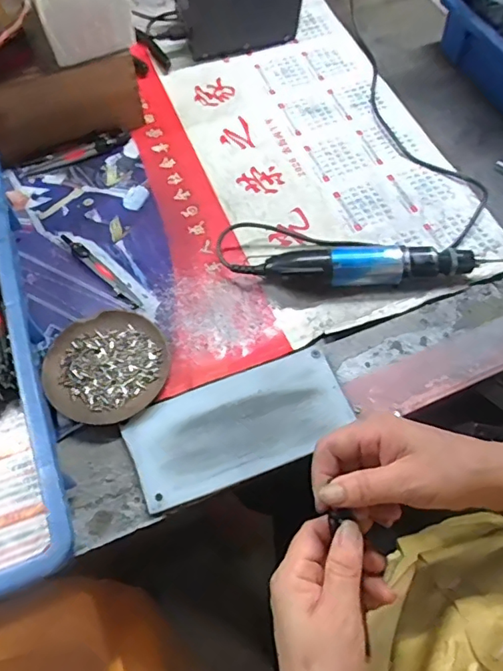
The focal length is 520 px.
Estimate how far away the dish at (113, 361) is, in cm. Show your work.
Opposite edges: (41, 368), (170, 368)
Actual size ≈ 12.2 cm
Apparent size = 170 - 41 = 129 px
Depth = focal length · actual size / apparent size = 520 · 12.2 / 129 = 49.2 cm
